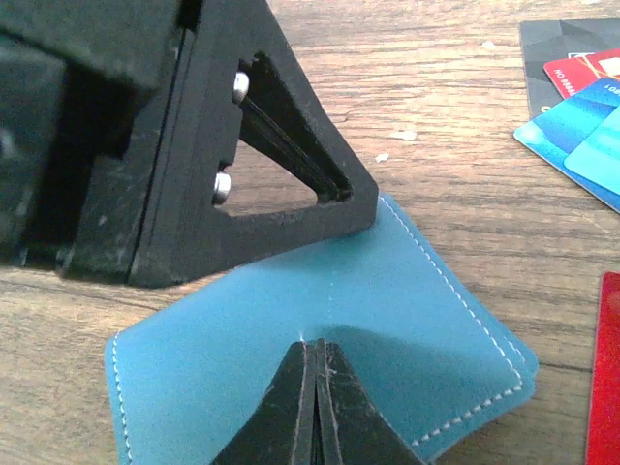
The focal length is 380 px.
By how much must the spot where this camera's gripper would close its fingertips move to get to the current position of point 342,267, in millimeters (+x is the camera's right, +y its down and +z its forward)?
(9, -24, 17)

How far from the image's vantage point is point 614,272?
0.115m

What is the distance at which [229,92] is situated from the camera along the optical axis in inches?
2.74

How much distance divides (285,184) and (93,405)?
0.100 meters

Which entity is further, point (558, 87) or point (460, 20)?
point (460, 20)

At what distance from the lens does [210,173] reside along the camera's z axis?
67mm

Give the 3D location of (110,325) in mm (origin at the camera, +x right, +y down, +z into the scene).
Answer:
(-69, 32, 130)

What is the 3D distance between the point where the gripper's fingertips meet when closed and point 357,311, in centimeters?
1.9

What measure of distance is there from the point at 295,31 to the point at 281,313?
6.45 inches

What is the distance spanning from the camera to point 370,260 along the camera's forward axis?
11.2 centimetres

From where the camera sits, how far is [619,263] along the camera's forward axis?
0.117 m

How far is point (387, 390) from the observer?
0.092 metres

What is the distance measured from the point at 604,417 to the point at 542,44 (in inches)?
6.22

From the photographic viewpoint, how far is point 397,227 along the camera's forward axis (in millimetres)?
120

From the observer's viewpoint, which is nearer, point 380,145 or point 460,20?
point 380,145

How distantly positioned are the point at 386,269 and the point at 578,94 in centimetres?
11.9

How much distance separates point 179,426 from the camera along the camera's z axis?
97mm

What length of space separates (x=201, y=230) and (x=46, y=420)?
0.101 m

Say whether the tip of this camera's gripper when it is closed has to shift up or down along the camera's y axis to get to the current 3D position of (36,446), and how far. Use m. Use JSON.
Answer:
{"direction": "down", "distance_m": 0.030}

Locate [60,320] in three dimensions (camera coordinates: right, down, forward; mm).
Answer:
(-89, 31, 134)

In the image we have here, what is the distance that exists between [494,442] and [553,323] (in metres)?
0.039

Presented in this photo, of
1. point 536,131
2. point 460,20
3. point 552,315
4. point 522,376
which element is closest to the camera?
point 522,376

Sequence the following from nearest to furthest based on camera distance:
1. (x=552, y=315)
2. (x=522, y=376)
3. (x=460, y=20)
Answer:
1. (x=522, y=376)
2. (x=552, y=315)
3. (x=460, y=20)

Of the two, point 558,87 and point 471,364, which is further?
point 558,87

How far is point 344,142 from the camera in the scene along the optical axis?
10.4 cm

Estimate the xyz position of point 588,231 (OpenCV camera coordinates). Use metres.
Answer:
(0.093, 0.000, 0.124)

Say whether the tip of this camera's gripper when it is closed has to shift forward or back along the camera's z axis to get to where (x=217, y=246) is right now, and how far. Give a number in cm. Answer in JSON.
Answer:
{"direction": "back", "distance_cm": 2.7}
